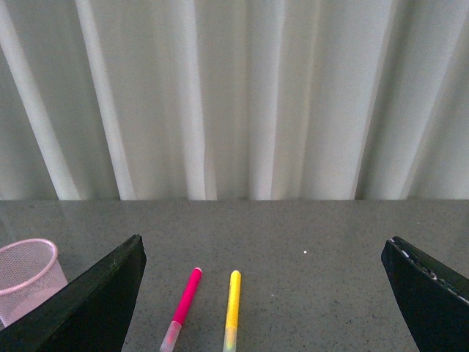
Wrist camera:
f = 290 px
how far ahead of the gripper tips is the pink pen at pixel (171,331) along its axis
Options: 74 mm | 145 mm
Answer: 145 mm
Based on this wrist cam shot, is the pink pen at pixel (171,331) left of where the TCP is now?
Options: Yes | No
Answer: Yes
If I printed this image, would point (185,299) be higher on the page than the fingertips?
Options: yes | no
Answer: no
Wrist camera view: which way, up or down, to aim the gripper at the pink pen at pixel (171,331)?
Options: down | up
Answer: down
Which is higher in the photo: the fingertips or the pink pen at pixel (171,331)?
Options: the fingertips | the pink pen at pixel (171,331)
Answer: the fingertips
